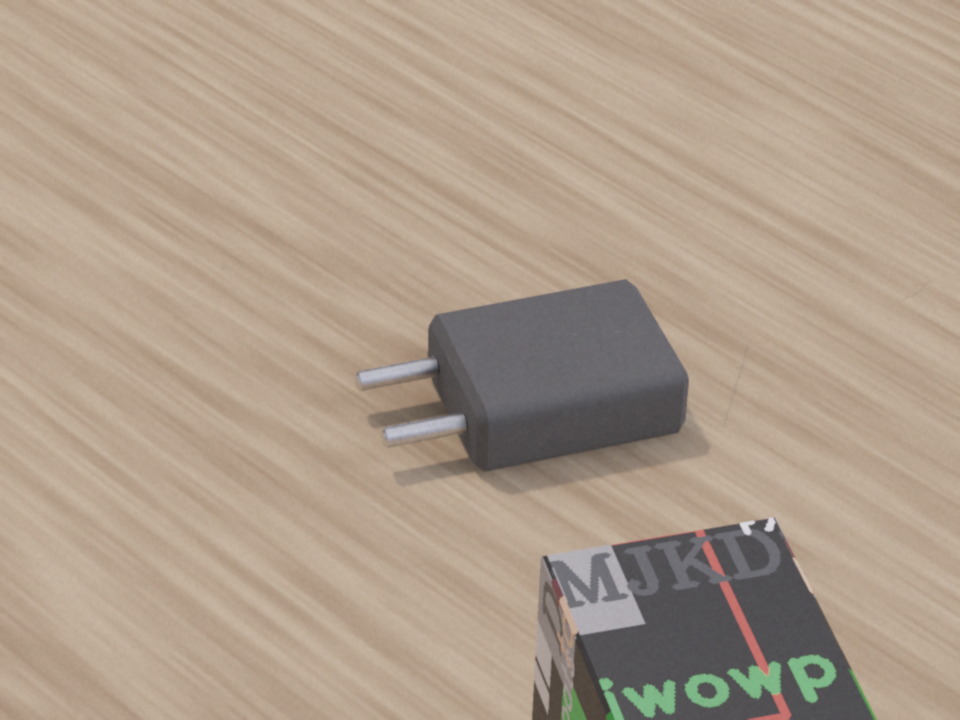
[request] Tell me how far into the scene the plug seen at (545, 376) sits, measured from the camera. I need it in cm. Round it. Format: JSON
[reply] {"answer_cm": 64}
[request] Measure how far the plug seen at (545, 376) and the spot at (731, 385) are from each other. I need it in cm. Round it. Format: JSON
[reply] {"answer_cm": 5}
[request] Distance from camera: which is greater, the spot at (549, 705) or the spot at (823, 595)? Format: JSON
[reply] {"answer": "spot at (823, 595)"}
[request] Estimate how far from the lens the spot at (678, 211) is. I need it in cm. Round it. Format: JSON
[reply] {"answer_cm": 71}
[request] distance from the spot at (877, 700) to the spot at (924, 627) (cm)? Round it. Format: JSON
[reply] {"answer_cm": 2}
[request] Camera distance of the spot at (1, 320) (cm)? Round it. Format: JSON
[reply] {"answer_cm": 67}
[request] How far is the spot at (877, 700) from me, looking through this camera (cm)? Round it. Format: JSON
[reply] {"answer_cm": 59}
